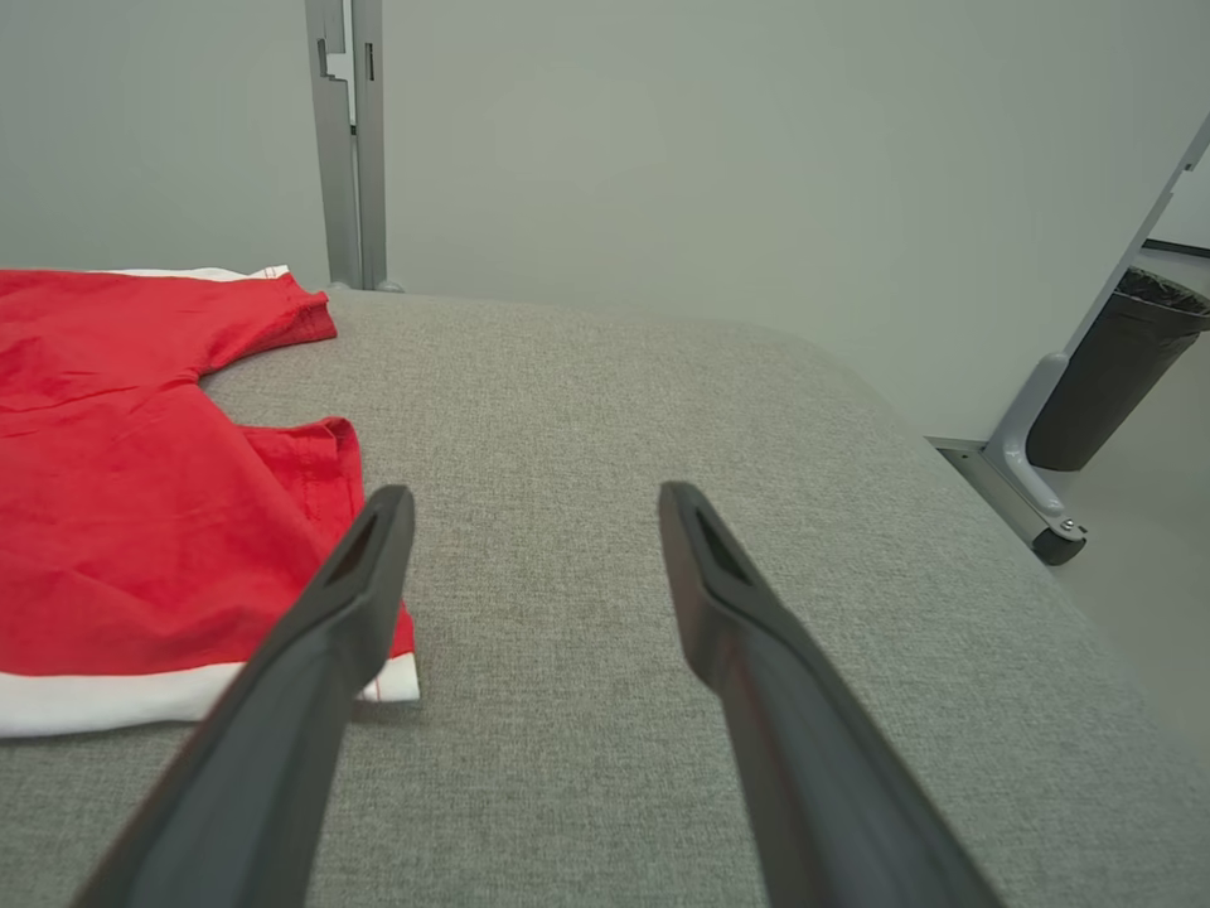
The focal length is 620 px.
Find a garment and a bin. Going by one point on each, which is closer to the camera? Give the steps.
Garment: pixel (17, 546), depth: about 21.3 cm
Bin: pixel (1153, 317), depth: about 82.9 cm
Depths: 21.3 < 82.9
Answer: garment
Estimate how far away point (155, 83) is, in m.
0.635
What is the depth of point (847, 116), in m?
0.666
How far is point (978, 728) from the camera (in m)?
0.212
